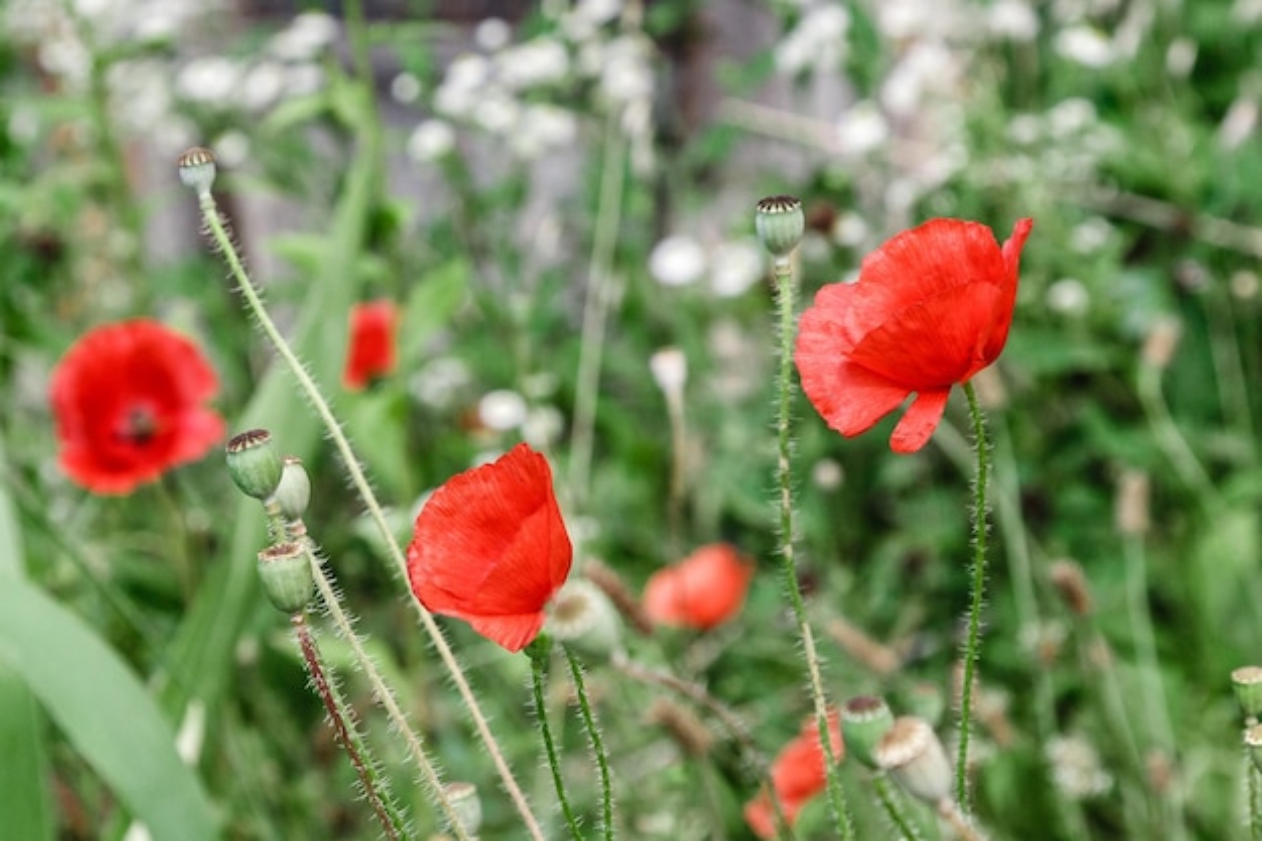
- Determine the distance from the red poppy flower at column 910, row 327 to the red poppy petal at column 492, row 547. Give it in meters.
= 0.104
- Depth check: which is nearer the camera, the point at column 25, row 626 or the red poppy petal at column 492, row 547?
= red poppy petal at column 492, row 547
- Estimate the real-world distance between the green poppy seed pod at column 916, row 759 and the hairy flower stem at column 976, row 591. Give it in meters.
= 0.057
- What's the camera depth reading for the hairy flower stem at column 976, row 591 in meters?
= 0.545
